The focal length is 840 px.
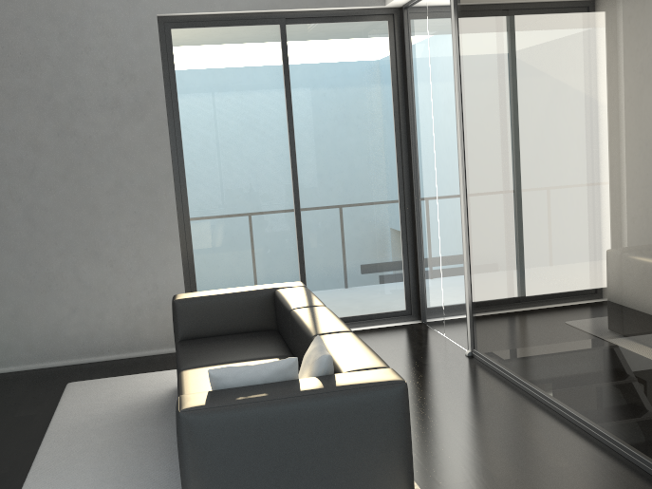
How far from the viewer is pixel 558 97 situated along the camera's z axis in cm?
441

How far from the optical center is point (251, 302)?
573 cm

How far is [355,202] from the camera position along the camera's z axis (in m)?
7.27

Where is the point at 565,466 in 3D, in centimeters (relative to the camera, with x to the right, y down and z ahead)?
(115, 107, 399)

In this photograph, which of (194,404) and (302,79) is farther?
(302,79)

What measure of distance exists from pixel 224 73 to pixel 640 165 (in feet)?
13.3

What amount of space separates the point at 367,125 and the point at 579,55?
3198 mm

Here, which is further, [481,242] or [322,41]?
[322,41]

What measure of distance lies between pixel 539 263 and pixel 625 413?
1110 millimetres

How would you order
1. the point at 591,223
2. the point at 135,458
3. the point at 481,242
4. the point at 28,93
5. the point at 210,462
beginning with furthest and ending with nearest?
the point at 28,93
the point at 481,242
the point at 135,458
the point at 591,223
the point at 210,462

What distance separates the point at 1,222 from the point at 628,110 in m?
4.86

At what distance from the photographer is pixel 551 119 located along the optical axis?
451cm

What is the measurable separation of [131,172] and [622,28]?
4198 millimetres

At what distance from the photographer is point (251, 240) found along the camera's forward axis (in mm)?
7118

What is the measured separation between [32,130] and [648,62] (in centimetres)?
475

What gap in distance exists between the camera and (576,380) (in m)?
4.49

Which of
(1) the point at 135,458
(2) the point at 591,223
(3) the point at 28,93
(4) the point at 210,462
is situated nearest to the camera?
(4) the point at 210,462

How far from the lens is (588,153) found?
414 cm

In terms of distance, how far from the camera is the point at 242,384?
3459mm

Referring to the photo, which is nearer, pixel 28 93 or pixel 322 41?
pixel 28 93

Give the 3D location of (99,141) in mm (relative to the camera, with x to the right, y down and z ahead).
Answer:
(-1780, -804, 6714)

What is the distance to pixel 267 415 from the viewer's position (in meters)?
3.25

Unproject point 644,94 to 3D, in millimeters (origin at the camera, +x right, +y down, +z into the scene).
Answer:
(1380, -649, 3611)
